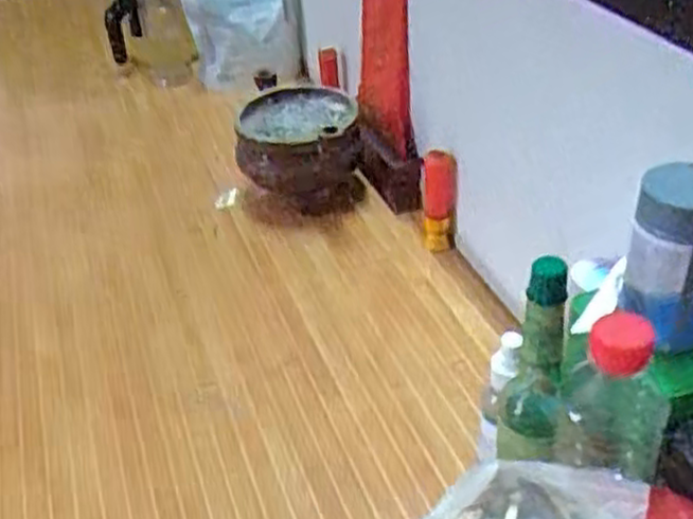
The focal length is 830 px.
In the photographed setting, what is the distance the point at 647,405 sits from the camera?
50.4 cm

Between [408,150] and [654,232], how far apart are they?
1.776 feet

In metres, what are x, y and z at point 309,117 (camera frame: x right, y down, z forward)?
(-0.045, -0.174, 1.019)

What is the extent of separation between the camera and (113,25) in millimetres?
1390

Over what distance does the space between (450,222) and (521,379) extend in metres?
0.402

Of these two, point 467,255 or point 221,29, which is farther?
point 221,29

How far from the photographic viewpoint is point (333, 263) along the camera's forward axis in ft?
3.128

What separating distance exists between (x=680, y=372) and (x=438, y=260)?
1.454 ft

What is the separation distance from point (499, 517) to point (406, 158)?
0.722 meters

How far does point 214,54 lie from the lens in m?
1.305

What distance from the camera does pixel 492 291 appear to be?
949 millimetres

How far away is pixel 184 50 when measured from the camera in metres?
1.325

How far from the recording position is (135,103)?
1.691 metres

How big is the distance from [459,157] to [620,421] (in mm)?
432

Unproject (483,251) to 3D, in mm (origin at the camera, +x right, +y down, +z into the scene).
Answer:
(154, -9, 944)

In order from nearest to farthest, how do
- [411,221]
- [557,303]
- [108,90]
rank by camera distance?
1. [557,303]
2. [411,221]
3. [108,90]

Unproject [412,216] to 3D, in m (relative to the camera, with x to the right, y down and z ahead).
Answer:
(0.075, -0.049, 0.951)

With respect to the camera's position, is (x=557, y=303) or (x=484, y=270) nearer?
(x=557, y=303)

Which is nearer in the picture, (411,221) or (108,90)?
(411,221)

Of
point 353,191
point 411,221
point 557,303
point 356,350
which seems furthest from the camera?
point 353,191

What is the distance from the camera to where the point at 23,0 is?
1.813 m

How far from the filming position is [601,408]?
1.685 feet

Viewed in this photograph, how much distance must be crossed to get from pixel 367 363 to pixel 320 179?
0.309 m
